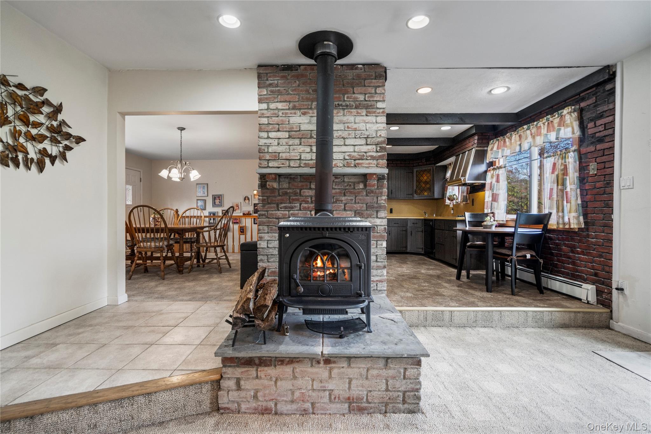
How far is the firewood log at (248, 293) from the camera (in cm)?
197.5
